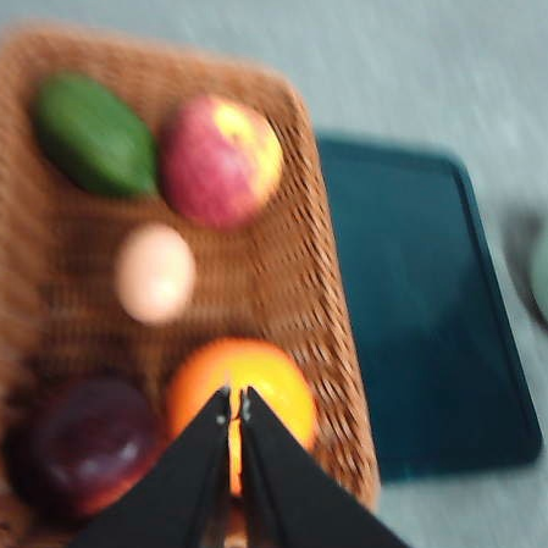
Would panning the wrist camera slightly right bring the brown basket near (44,315) nearer the image centre?
(A) yes
(B) no
Answer:
B
If this picture were rotated 90 degrees clockwise, which of the tan egg near (155,260) or the red apple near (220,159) would be further left?
(A) the tan egg
(B) the red apple
Answer:
A
If y coordinates were measured upward from the bottom edge of the photo, which of the red apple or the tan egg near (155,260) would have the smaller y?
(A) the red apple
(B) the tan egg
Answer:
B
